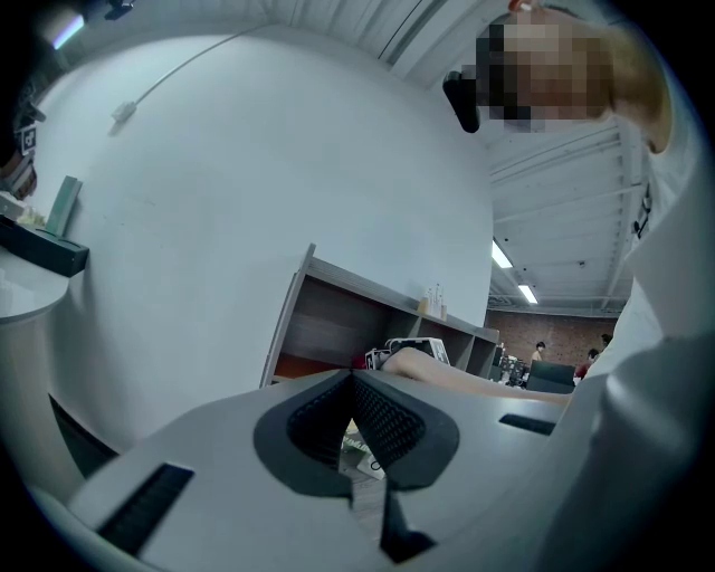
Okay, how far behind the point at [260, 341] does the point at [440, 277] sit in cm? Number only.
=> 26.9
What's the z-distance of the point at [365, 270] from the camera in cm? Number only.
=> 50.6
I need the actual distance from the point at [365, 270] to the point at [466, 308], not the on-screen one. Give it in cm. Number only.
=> 57.6
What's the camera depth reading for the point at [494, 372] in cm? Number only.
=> 194.8
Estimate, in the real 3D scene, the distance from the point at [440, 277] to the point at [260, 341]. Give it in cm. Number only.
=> 66.8
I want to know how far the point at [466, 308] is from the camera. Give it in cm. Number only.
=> 73.2
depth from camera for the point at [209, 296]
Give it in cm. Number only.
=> 33.4
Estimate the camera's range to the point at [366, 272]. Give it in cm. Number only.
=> 50.8
